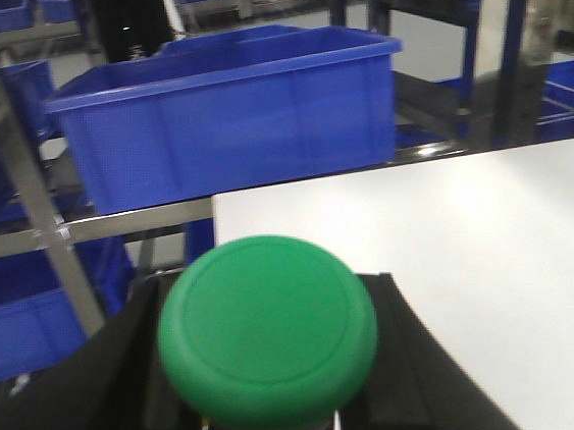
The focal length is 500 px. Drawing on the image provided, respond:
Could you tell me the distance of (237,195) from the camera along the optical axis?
61.4 cm

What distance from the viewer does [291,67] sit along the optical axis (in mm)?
640

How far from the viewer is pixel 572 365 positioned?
1.293 feet

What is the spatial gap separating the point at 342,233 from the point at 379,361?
463 mm

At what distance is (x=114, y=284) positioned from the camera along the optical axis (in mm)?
1025

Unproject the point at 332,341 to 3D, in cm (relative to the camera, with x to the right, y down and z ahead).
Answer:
(0.7, 2.0, 8.0)

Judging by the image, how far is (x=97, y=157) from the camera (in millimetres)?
661

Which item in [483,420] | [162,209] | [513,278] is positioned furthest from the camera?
[162,209]

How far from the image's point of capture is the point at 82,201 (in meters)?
0.743

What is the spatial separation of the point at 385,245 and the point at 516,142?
1.384 ft

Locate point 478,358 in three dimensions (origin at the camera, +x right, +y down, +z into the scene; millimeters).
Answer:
(148, 111, 407)

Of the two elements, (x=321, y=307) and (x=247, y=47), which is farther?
(x=247, y=47)

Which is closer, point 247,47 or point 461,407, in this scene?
point 461,407

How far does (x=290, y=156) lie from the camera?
0.705 m

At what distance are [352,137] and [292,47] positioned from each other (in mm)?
346

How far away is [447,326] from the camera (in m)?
0.434

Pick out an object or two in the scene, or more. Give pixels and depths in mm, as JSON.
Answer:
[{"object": "green button", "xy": [266, 326], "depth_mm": 82}]

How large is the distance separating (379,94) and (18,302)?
0.757m
